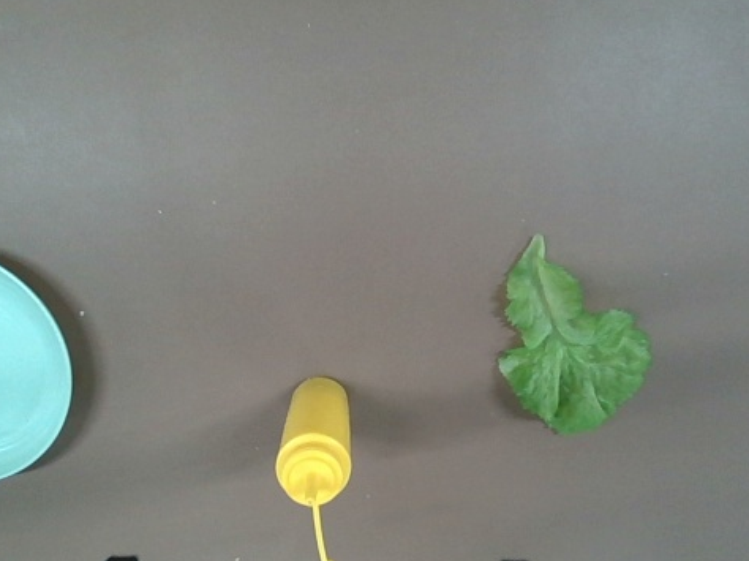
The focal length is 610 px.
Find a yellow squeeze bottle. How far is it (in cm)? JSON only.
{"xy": [315, 455], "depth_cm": 37.5}
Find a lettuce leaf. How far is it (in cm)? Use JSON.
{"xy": [580, 364], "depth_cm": 51.2}
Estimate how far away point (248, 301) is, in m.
0.498
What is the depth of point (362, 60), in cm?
45.5
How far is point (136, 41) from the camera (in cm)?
44.6
